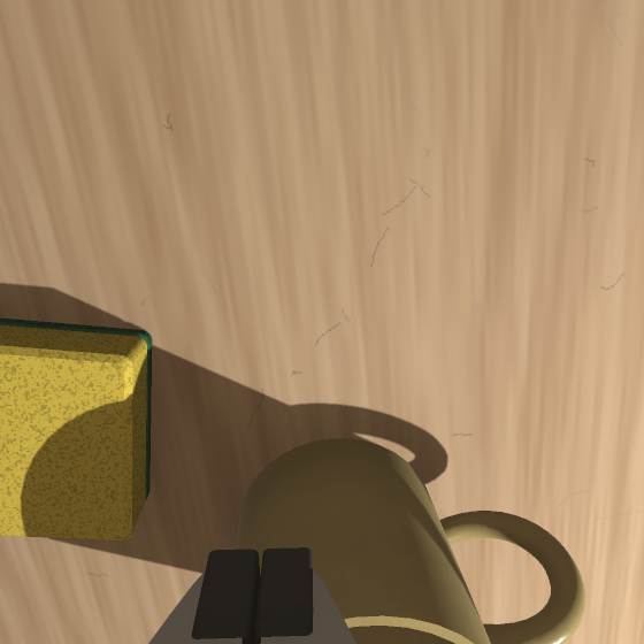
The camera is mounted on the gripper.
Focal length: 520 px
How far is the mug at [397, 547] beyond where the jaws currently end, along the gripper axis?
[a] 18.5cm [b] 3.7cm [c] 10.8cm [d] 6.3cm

[b]

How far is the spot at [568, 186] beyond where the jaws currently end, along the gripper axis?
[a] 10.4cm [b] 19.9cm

[a]

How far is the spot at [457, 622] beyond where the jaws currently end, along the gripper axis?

1.6cm.

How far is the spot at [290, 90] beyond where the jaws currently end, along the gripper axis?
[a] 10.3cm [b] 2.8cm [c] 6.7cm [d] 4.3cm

[a]

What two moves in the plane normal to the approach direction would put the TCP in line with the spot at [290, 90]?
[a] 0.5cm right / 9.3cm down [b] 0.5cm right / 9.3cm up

[b]

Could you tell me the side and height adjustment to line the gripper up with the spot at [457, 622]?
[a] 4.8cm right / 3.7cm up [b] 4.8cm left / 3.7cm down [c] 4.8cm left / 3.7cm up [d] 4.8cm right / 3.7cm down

[d]

